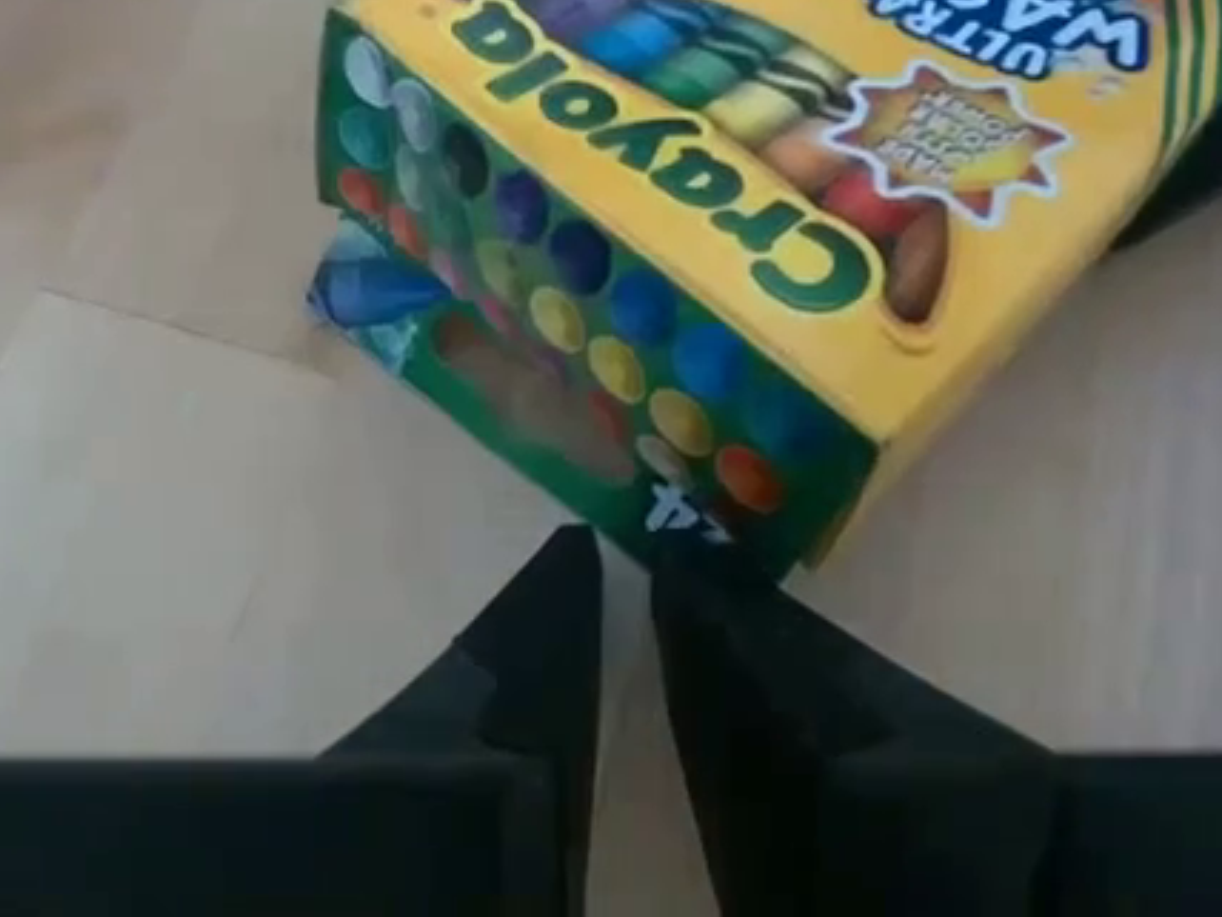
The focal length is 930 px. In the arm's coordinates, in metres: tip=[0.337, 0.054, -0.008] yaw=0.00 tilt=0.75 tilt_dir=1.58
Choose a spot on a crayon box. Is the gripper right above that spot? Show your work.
Crayon box: at (775, 175)
Going straight down, the gripper lands at: (635, 572)
Gap right in the picture ≈ 0.010 m
Gap up in the picture ≈ 0.026 m
Picture right, in the arm's axes = (cos(yaw), sin(yaw)) = (cos(0.00), sin(0.00)) = (1.000, 0.000)
Picture up, in the arm's axes = (-sin(yaw), cos(yaw)) = (0.000, 1.000)
Move = gap right * picture right + gap up * picture up = 0.010 * (1.000, 0.000) + 0.026 * (0.000, 1.000) = (0.010, 0.026) m
Target = tip + move = (0.337, 0.054) + (0.010, 0.026) = (0.347, 0.080) m
Length of the move = sqrt(0.010^2 + 0.026^2) = 0.028 m
Lined up (within 0.02 m)? 0.028 >= 0.02, so no
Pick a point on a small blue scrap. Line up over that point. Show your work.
Small blue scrap: at (378, 309)
Going straight down, the gripper lands at: (635, 572)
Gap right in the picture ≈ -0.031 m
Gap up in the picture ≈ 0.030 m
Picture right, in the arm's axes = (cos(yaw), sin(yaw)) = (cos(0.00), sin(0.00)) = (1.000, 0.000)
Picture up, in the arm's axes = (-sin(yaw), cos(yaw)) = (0.000, 1.000)
Move = gap right * picture right + gap up * picture up = -0.031 * (1.000, 0.000) + 0.030 * (0.000, 1.000) = (-0.031, 0.030) m
Target = tip + move = (0.337, 0.054) + (-0.031, 0.030) = (0.306, 0.084) m
Length of the move = sqrt((-0.031)^2 + 0.030^2) = 0.043 m
Lined up to begin with (within 0.02 m)? 0.043 >= 0.02, so no
